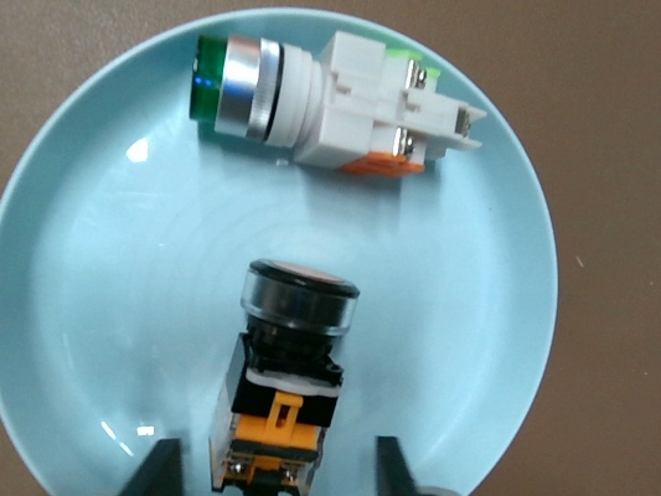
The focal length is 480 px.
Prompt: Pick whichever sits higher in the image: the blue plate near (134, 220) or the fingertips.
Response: the blue plate near (134, 220)

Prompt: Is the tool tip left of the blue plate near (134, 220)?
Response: no

